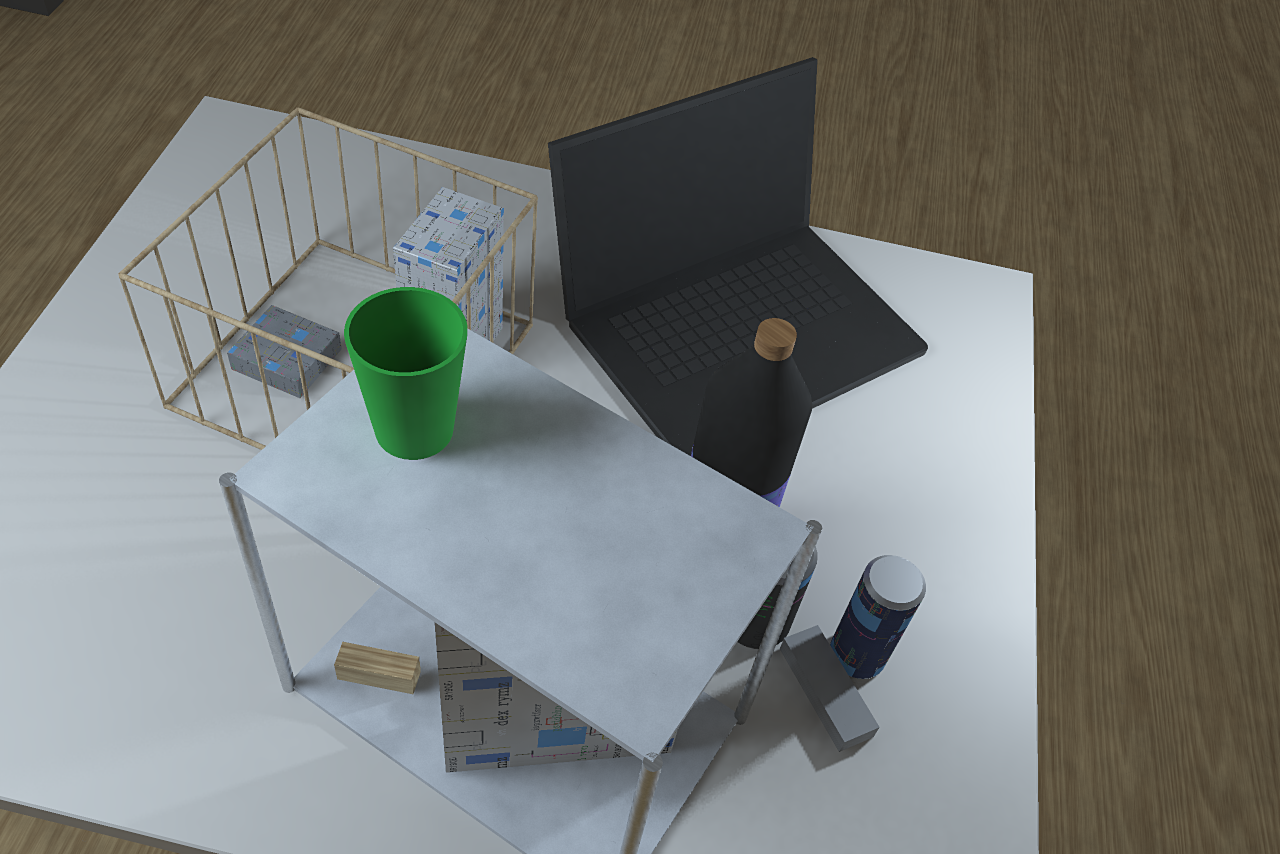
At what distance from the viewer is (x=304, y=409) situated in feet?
3.922

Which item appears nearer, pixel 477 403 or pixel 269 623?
pixel 477 403

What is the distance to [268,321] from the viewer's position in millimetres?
1228

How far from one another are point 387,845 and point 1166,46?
342.2 cm

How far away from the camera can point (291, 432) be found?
80.1cm

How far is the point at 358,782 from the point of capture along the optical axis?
963 millimetres

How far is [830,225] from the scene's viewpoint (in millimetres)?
2829

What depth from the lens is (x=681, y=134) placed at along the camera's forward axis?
4.090ft

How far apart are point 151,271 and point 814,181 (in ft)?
6.403

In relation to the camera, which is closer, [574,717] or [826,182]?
[574,717]

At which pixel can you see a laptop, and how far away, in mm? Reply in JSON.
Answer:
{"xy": [710, 250], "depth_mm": 1358}

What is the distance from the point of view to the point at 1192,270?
2859mm

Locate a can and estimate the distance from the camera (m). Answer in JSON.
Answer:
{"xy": [878, 615], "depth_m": 0.979}

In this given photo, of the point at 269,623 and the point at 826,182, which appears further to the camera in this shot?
the point at 826,182

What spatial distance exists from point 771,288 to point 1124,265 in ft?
5.978

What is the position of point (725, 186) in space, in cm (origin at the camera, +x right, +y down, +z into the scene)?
(9.6, -27.0, 132.0)

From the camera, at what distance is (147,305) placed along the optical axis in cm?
126.1

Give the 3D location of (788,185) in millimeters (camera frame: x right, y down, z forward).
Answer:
(174, -283, 1376)

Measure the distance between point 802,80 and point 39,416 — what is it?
2.855ft
